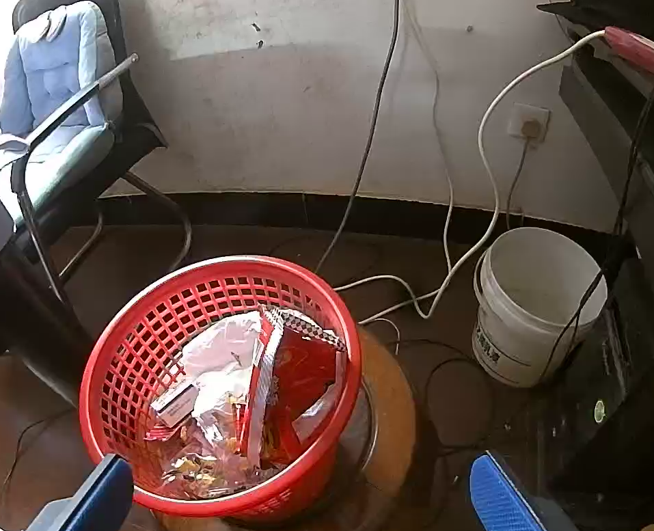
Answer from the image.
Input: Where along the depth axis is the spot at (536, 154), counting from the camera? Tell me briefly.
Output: Estimated at 35.5 in.
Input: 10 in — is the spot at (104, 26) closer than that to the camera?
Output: No
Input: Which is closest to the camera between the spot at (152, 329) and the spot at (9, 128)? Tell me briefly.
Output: The spot at (152, 329) sits closer.
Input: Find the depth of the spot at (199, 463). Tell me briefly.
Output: Close to 10.6 in.
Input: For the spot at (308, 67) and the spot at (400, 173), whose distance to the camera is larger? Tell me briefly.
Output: The spot at (400, 173) is further.
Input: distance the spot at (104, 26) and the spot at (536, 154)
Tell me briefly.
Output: Around 40.0 in, point to point.
